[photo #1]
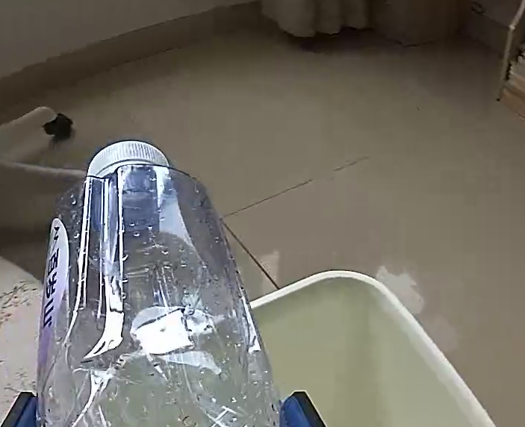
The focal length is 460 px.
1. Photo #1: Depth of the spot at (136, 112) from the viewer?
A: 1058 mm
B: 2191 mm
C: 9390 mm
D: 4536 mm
A
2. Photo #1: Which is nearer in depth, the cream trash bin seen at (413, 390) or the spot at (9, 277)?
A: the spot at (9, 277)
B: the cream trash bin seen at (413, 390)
B
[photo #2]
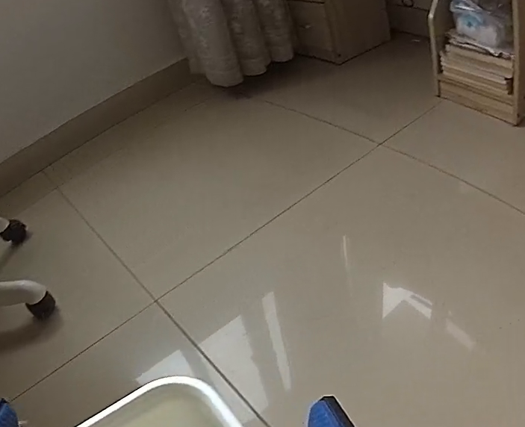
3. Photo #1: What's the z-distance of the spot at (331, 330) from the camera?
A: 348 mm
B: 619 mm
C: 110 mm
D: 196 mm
A
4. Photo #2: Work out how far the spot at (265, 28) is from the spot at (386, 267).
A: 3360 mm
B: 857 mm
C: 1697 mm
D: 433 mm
B
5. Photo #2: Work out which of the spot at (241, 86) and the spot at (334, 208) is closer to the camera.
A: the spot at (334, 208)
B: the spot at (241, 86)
A
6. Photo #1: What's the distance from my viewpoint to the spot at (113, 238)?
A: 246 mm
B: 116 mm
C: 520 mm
B
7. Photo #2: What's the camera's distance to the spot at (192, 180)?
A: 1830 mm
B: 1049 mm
B
